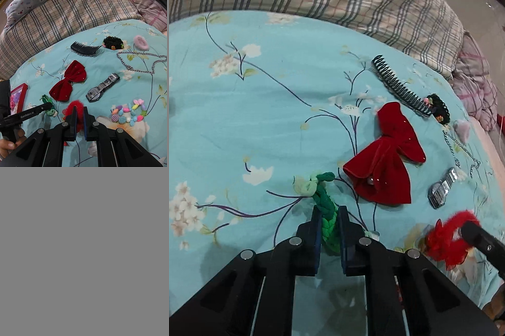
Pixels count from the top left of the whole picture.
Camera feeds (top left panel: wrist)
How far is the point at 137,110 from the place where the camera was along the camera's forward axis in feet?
0.36

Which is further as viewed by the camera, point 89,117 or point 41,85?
point 41,85

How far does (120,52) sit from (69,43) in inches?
9.70

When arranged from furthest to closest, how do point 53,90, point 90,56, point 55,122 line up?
point 90,56
point 53,90
point 55,122

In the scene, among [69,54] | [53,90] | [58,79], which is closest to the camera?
[53,90]

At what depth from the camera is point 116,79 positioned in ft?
0.53

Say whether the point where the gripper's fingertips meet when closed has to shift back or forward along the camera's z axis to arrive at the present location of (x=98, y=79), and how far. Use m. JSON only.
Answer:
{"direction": "forward", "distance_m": 0.062}

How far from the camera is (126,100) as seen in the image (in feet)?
0.43

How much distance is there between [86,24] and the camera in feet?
1.20

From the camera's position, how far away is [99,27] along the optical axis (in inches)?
12.86

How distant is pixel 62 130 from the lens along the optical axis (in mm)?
64

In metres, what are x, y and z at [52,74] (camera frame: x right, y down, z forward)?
(-0.123, -0.037, 0.302)

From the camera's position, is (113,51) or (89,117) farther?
(113,51)

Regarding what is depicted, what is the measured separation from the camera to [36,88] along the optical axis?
1.021 feet

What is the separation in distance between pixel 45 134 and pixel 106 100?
126 millimetres

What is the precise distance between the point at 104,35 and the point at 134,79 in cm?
22.7

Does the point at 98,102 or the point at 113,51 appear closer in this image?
the point at 98,102

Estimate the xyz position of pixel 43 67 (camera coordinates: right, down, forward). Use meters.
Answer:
(-0.198, -0.083, 0.356)

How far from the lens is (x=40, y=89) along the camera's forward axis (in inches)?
11.53

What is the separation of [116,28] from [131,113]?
35.4 cm

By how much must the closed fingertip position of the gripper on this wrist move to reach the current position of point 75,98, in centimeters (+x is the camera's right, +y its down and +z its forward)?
(-1.2, -0.7, 6.2)

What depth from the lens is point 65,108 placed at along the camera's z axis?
0.611 feet

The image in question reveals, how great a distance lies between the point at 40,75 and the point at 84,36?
0.28 m

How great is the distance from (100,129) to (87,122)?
0.056ft

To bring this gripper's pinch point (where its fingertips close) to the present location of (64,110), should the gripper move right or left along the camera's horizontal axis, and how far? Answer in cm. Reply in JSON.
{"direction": "left", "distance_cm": 4.1}

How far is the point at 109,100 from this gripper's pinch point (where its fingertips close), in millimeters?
62

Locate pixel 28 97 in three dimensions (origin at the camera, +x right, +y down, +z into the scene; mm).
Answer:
(-252, 63, 298)
